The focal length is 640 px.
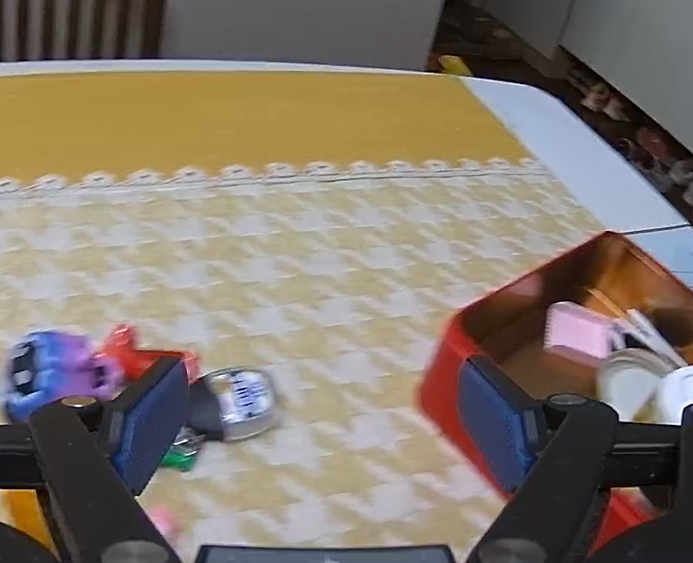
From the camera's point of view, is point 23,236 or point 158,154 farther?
point 158,154

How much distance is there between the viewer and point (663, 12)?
2061 millimetres

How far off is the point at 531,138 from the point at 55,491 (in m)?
0.62

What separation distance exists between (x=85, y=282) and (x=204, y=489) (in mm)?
154

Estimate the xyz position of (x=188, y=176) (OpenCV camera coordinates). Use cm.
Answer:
(-11.8, -7.7, 46.5)

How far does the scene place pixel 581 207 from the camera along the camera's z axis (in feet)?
1.80

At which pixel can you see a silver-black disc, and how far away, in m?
(246, 398), 0.320 m

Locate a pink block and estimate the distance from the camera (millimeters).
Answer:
[576,331], 413 millimeters

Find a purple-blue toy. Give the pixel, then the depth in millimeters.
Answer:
[49, 368], 270 millimeters

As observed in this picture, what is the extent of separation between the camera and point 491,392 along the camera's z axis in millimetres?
125

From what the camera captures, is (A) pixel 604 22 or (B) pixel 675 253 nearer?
(B) pixel 675 253

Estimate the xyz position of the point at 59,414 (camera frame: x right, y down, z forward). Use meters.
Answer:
(-0.047, 0.023, 0.097)

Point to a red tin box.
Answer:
(452, 372)

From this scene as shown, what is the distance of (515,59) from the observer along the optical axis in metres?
2.84

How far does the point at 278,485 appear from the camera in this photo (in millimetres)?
306

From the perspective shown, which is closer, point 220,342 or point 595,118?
point 220,342

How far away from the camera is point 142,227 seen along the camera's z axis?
41.7cm

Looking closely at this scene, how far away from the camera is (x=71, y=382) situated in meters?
0.27

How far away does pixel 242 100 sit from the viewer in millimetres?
560

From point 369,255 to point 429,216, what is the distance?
74 millimetres

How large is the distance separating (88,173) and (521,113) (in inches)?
18.02
